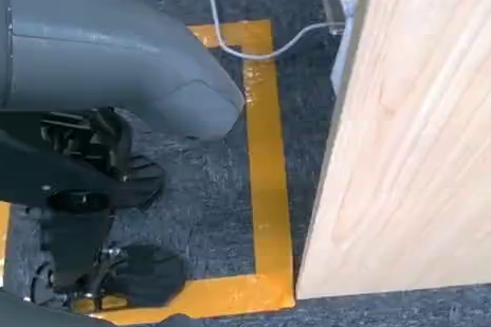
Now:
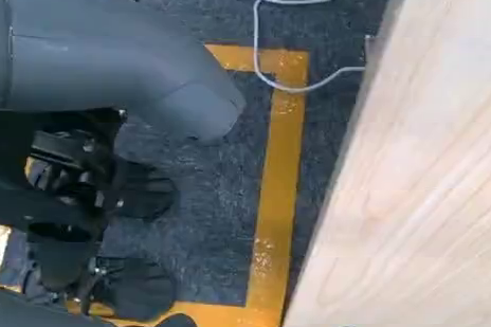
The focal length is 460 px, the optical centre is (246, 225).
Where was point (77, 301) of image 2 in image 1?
[89, 296]
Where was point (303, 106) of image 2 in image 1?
[274, 71]
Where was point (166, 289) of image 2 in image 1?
[174, 270]
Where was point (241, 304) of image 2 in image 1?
[251, 272]
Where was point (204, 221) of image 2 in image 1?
[199, 199]
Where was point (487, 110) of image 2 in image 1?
out of view
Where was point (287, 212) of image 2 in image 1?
[278, 175]
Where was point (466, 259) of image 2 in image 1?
[476, 147]
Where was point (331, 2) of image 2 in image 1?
out of view
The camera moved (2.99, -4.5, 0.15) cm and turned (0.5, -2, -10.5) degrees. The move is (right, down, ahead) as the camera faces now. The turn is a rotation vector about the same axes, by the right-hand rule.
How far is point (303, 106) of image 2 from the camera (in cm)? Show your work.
In image 1: (274, 71)
Lens distortion: small
With the camera's turn undone = (274, 71) rotated by (-0.5, 2, 10.5) degrees = (317, 84)
Disparity in y = 84 - 106 = -22 px
Pixels from centre = 84 - 225 = -141 px
Depth = (focal length * move down - pixels from centre * move ahead) / disparity = (460 * (-4.5) - (-141) * 0.15) / (-22) = (-2070 - (-21.15)) / (-22) = -2048.85 / (-22) = 93.1 cm
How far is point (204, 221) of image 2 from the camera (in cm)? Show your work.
In image 1: (199, 199)
Lens distortion: small
With the camera's turn undone = (199, 199) rotated by (-0.5, 2, 10.5) degrees = (220, 196)
Disparity in y = 196 - 221 = -25 px
Pixels from centre = 196 - 225 = -29 px
Depth = (focal length * move down - pixels from centre * move ahead) / disparity = (460 * (-4.5) - (-29) * 0.15) / (-25) = (-2070 - (-4.35)) / (-25) = -2065.65 / (-25) = 82.6 cm
